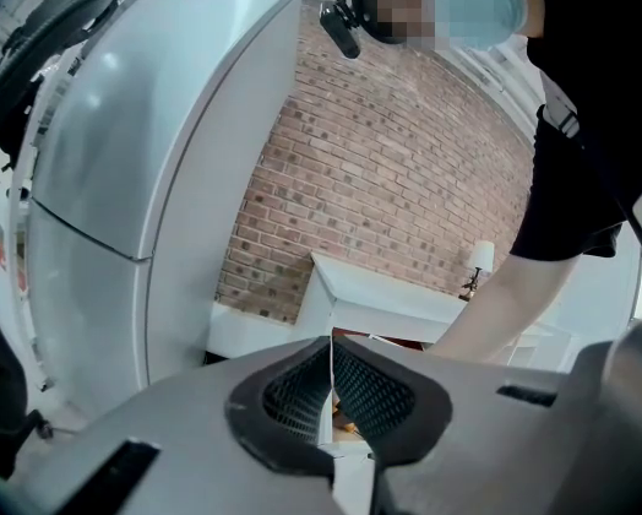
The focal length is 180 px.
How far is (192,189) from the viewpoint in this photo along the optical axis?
0.36 meters

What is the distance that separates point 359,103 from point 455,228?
972mm

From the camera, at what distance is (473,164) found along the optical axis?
99.4 cm

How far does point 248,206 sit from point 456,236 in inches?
49.63

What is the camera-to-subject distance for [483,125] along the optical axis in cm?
96.7

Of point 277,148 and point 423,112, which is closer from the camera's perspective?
point 277,148

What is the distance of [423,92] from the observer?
34.20 inches

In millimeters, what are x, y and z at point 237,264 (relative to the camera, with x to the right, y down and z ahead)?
(-412, 36, 868)

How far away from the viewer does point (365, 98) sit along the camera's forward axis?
0.83 metres

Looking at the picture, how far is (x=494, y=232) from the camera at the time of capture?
43.33 inches

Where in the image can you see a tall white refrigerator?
(119, 179)

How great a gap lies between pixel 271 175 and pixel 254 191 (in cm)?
11.4

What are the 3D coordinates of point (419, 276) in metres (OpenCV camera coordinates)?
(0.594, 0.120, 1.033)

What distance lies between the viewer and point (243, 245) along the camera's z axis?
0.86m

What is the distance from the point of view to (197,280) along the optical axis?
555mm

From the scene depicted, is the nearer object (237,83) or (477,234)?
(237,83)

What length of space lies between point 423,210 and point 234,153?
3.274 feet
